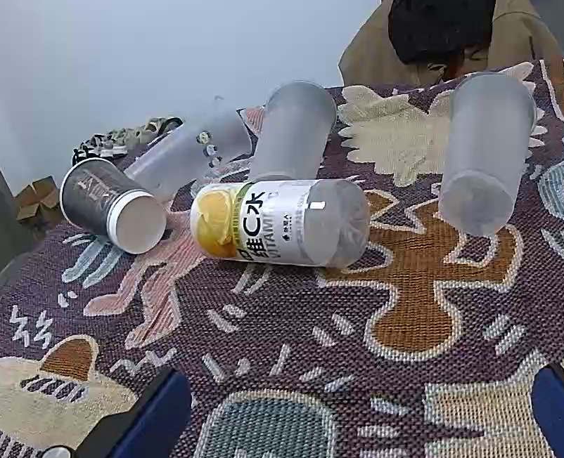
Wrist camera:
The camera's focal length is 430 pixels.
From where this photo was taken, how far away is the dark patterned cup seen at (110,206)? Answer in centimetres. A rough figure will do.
40
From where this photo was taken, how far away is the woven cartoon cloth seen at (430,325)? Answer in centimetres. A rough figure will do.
24
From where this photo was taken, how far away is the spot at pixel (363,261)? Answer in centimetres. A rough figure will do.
31
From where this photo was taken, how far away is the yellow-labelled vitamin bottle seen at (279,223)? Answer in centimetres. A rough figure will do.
29
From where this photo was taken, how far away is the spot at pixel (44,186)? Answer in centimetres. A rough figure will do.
258
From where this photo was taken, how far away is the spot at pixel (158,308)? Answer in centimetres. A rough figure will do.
34
